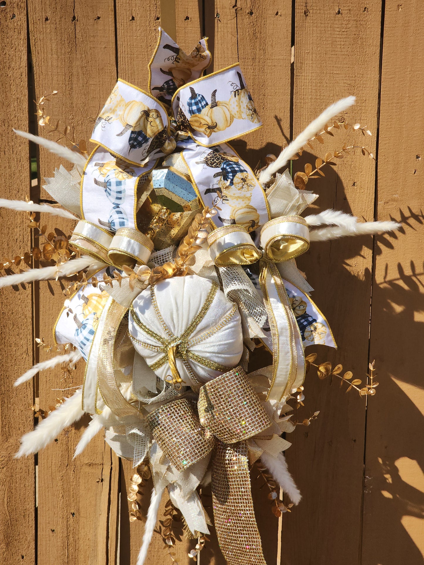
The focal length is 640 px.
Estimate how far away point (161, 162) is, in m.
0.99
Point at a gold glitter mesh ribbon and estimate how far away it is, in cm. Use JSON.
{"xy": [231, 408], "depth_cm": 89.2}
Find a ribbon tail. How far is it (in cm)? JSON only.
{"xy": [282, 335], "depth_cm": 91.4}
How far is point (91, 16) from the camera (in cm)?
108.6
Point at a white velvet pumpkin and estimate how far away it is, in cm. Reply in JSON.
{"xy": [180, 320], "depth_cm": 87.4}
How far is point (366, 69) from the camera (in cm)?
109.0
